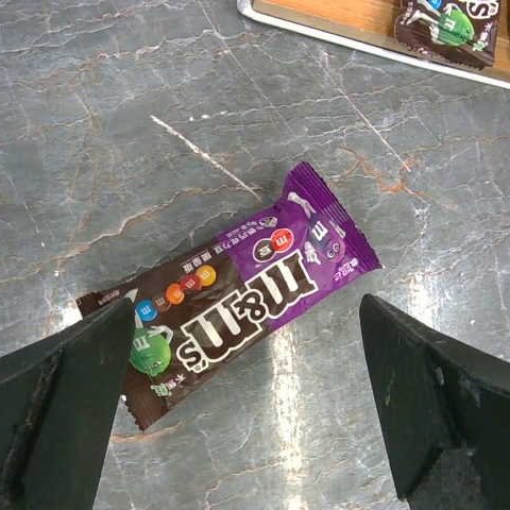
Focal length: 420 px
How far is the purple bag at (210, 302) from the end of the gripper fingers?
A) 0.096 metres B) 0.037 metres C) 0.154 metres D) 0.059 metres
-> B
